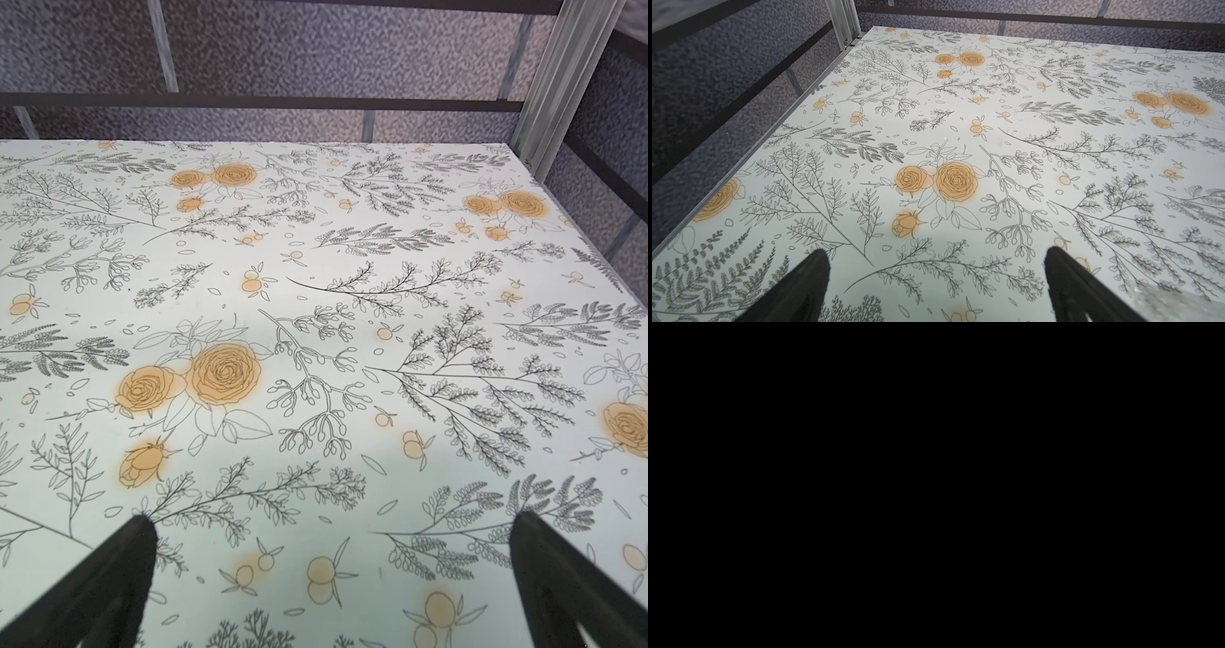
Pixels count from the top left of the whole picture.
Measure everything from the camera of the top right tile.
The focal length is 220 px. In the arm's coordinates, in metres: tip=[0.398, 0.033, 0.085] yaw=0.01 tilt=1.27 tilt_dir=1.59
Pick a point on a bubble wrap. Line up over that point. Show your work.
Bubble wrap: at (1179, 308)
Spot straight below the gripper: (937, 297)
Gap right in the picture ~ 0.149 m
Gap up in the picture ~ -0.006 m
Picture right, in the arm's axes = (cos(yaw), sin(yaw)) = (cos(0.01), sin(0.01)) = (1.000, 0.010)
Picture up, in the arm's axes = (-sin(yaw), cos(yaw)) = (-0.010, 1.000)
Move = gap right * picture right + gap up * picture up = 0.149 * (1.000, 0.010) + (-0.006) * (-0.010, 1.000) = (0.149, -0.005) m
Target = tip + move = (0.398, 0.033) + (0.149, -0.005) = (0.547, 0.028) m
Distance to move = sqrt(0.149**2 + (-0.005)**2) = 0.149 m
Lined up before moving (within 0.02 m)? 0.149 >= 0.02, so no
